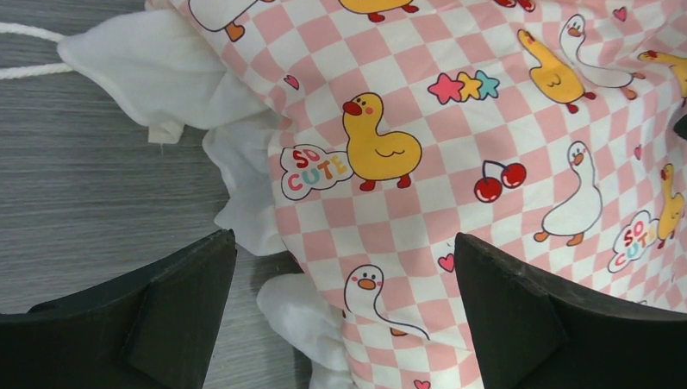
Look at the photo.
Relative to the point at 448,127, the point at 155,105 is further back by 6.0 cm.
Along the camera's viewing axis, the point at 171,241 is 27.3 cm out.
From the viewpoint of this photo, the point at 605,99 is 18.6 cm away.
